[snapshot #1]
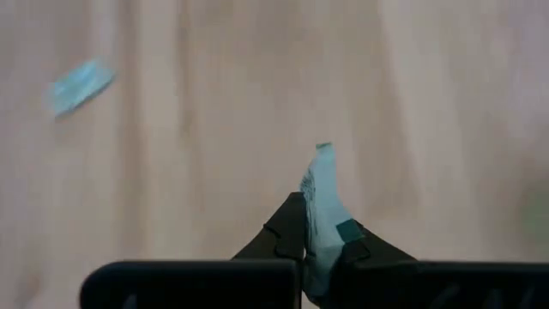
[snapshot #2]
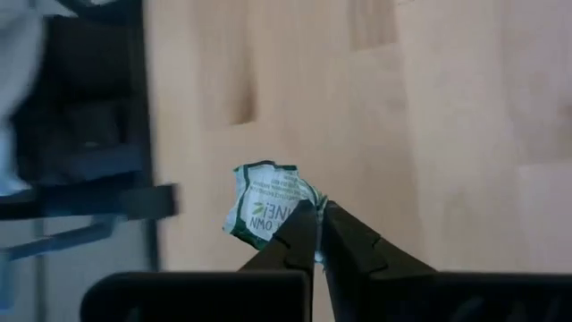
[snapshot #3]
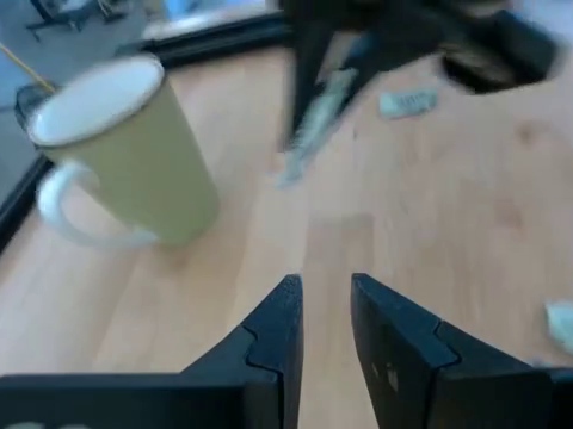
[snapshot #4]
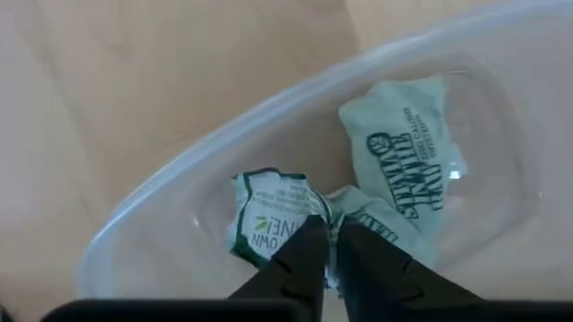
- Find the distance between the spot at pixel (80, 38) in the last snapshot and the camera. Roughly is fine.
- Approx. 5 inches
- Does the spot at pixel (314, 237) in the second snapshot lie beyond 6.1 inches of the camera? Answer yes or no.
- No
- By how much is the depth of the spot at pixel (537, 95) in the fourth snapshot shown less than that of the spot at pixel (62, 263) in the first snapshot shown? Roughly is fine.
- 5 inches
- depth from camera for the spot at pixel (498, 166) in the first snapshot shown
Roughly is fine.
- Approx. 9 inches
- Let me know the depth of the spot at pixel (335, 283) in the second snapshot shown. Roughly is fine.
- Approx. 3 inches
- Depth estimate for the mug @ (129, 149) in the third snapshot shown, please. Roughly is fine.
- Approx. 9 inches
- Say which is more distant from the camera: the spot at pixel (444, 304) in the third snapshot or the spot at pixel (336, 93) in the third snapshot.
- The spot at pixel (444, 304) in the third snapshot
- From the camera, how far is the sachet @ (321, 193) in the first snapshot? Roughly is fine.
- Approx. 4 inches
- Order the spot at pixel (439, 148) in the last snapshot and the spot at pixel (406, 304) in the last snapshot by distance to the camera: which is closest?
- The spot at pixel (406, 304) in the last snapshot
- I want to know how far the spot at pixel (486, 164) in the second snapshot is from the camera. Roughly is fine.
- Approx. 6 inches
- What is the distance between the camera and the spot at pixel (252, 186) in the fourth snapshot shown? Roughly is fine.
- Approx. 4 inches
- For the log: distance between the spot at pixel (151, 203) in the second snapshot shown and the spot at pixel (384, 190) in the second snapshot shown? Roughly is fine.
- Approx. 7 inches
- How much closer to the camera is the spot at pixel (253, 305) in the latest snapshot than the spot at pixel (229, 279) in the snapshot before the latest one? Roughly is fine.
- 9 inches
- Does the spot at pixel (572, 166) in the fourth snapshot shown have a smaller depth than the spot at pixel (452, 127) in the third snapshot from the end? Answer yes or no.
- Yes
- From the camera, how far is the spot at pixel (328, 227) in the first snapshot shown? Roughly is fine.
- Approx. 3 inches
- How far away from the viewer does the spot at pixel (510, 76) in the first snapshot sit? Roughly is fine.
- Approx. 10 inches
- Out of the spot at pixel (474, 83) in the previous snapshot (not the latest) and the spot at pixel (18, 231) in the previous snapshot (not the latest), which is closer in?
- The spot at pixel (474, 83) in the previous snapshot (not the latest)
